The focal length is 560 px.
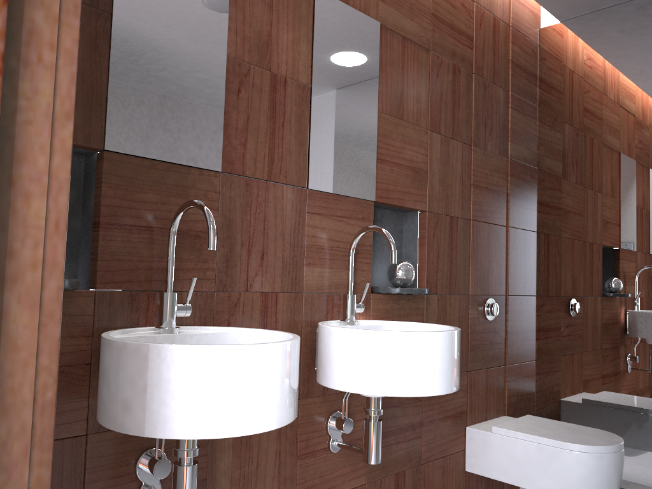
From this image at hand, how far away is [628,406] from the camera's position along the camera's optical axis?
8.11ft

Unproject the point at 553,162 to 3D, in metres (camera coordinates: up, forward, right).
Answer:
(0.40, 2.78, 1.12)

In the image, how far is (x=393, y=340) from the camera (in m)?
1.46

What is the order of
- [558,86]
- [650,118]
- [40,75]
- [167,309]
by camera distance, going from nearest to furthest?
[40,75] → [167,309] → [650,118] → [558,86]

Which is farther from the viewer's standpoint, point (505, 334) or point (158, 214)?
point (505, 334)

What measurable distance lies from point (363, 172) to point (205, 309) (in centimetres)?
75

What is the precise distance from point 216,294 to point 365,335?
1.34 ft

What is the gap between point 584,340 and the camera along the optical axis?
2.62 meters

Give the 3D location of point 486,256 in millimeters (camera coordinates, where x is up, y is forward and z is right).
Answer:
(-52, 2470, 701)

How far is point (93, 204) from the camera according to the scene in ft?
4.28

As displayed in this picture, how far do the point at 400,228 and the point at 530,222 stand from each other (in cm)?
87

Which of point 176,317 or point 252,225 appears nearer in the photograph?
point 176,317

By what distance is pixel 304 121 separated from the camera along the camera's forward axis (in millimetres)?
1725

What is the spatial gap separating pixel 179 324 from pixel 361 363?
48 cm

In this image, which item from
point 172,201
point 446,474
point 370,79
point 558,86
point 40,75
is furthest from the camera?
point 558,86

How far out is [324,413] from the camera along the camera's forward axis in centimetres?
176

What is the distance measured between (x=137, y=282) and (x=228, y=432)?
481 millimetres

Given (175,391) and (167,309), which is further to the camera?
(167,309)

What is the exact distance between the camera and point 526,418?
2.41 m

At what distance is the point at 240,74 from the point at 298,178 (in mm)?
342

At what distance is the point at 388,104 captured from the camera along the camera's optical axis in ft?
6.64

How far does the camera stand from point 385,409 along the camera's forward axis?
1969 millimetres

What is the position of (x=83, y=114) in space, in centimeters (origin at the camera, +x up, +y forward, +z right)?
(29, 125, -54)
